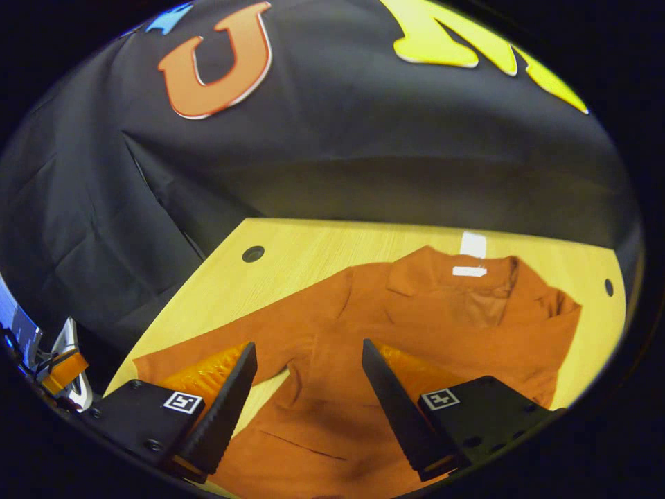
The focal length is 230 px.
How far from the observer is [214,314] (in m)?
0.350

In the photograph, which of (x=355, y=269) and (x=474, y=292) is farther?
(x=355, y=269)

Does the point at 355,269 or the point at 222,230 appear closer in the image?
the point at 355,269

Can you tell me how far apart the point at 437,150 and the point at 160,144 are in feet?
2.012

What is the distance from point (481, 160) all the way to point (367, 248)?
283 mm

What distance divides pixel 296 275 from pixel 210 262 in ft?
0.816

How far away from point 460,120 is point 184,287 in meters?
0.643

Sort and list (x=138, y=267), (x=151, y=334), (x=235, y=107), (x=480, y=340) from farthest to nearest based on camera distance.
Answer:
(x=138, y=267), (x=151, y=334), (x=235, y=107), (x=480, y=340)

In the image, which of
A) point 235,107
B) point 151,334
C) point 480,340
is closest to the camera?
point 480,340

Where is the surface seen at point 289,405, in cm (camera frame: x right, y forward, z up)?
(-4.6, 20.3, -21.8)

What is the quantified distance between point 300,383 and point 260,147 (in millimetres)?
438

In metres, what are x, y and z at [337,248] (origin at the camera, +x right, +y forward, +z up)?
(0.009, 0.441, 0.002)

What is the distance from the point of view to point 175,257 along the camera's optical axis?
0.624 m

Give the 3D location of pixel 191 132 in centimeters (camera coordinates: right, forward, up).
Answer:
(-29.0, 33.6, 29.2)

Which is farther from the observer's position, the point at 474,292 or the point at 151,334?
the point at 151,334

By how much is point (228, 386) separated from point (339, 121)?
1.203 feet

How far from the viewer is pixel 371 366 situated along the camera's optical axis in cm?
12.1

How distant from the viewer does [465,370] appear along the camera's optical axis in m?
0.195

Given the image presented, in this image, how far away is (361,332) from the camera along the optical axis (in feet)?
0.911

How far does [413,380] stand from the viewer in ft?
0.289

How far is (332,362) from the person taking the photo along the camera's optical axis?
0.812 feet

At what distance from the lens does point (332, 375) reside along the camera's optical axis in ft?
0.764

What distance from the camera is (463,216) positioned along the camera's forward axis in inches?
14.79
